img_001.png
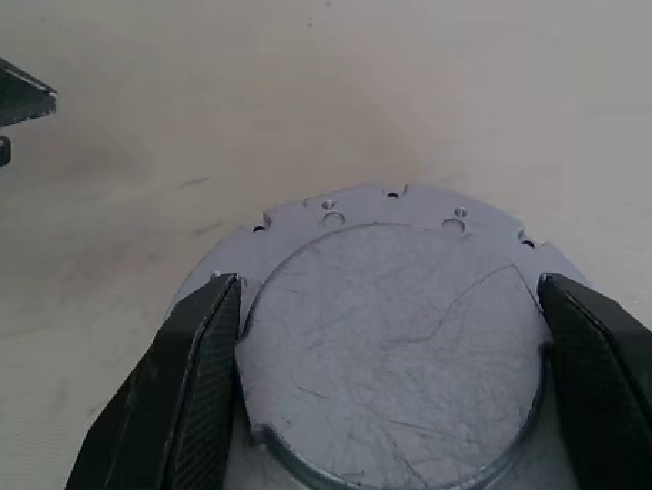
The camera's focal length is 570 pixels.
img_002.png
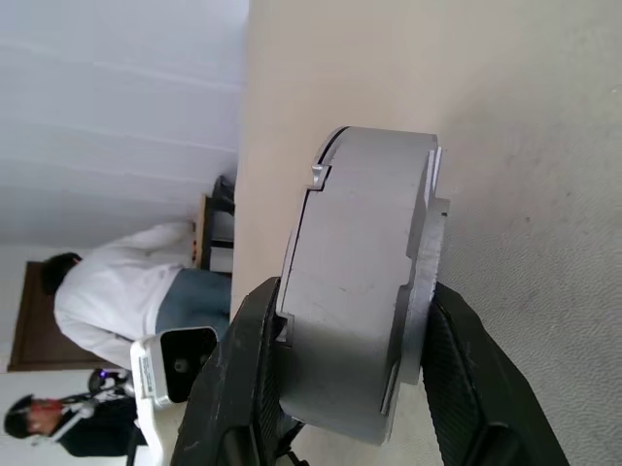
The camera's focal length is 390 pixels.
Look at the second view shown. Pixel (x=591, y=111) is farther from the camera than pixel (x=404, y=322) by 3.1 centimetres.
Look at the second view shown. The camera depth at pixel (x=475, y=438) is 6.1 centimetres.
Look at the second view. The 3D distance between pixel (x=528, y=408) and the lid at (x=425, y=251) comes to 3.3 centimetres.
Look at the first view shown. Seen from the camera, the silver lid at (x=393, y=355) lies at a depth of 9.4 centimetres.
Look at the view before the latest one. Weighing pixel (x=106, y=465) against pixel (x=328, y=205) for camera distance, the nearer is pixel (x=106, y=465).
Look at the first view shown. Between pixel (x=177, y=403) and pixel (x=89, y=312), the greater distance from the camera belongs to pixel (x=89, y=312).
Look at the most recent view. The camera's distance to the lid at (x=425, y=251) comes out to 8.0 centimetres.
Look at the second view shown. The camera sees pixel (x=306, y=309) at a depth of 7.7 centimetres.
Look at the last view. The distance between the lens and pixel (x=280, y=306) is 7.9 centimetres.
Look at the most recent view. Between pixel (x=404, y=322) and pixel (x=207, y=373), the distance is 3.8 centimetres.
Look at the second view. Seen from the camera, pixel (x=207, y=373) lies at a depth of 6.7 centimetres.
